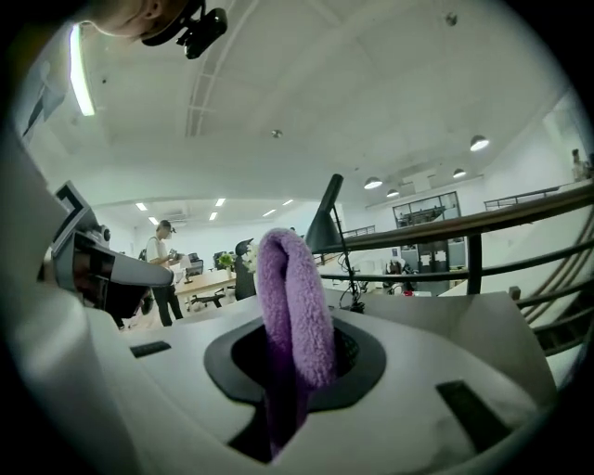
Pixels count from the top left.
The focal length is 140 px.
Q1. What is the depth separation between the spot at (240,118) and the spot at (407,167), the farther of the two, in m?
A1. 1.89 metres.

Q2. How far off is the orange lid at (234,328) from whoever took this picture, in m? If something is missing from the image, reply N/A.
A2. N/A

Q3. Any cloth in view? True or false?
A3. True.

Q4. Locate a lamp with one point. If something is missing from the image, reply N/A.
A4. (328,222)

